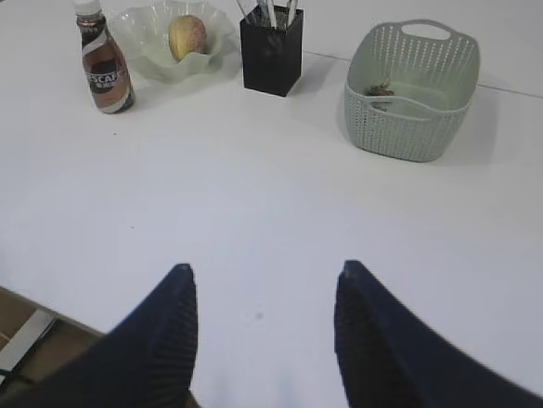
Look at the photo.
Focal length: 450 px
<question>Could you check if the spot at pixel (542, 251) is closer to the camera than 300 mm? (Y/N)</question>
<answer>N</answer>
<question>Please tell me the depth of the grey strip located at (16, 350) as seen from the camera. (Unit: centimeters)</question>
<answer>119.3</answer>
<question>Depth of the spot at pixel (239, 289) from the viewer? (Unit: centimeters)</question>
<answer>46.2</answer>
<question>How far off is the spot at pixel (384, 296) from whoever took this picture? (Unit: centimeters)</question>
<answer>9.8</answer>
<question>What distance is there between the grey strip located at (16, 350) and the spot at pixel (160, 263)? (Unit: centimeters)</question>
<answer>94.1</answer>
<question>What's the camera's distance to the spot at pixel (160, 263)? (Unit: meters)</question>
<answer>0.485</answer>
